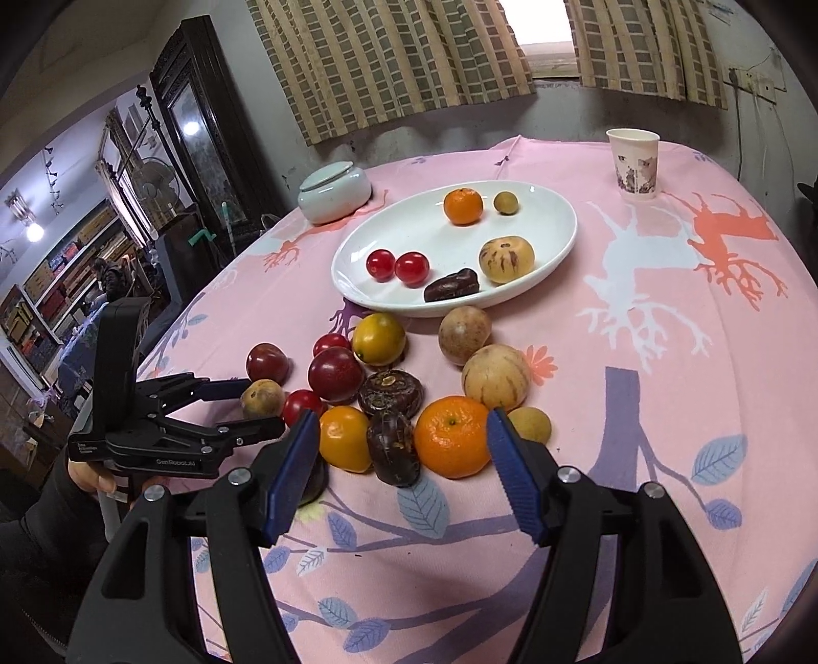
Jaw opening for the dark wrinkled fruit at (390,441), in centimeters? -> 2.3 cm.
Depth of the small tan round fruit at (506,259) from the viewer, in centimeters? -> 22.6 cm.
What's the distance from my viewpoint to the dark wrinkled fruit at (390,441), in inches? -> 6.0 in.
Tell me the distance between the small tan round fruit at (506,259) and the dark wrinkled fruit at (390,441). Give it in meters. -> 0.158 m.
